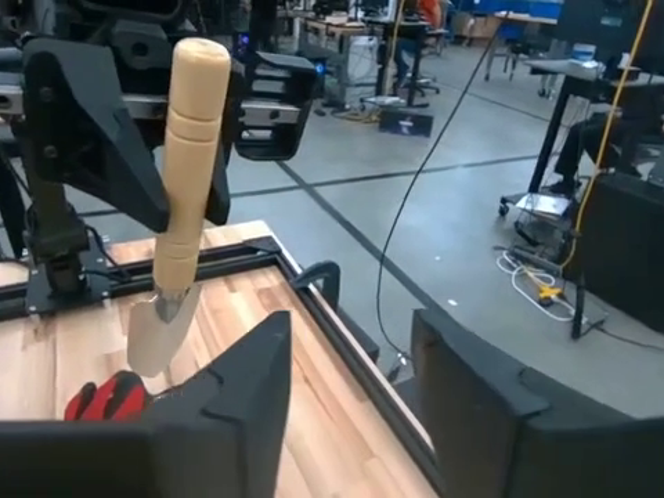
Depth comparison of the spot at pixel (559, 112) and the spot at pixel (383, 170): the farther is the spot at pixel (383, 170).
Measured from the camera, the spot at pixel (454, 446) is 0.08 meters away.
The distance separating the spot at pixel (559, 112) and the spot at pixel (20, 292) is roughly 3.06 meters.
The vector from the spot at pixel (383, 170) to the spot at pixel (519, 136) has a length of 1.89 meters.
